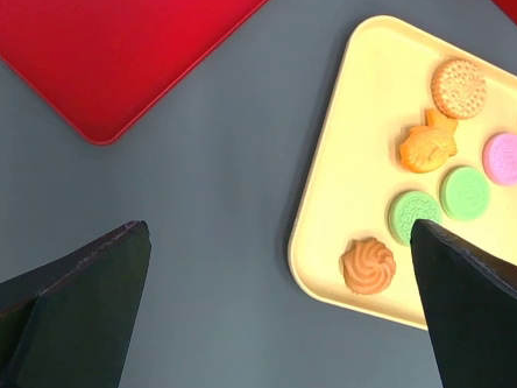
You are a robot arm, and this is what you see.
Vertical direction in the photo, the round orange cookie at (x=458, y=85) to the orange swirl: down.
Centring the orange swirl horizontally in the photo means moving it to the left.
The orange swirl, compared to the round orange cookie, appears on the left side in the image.
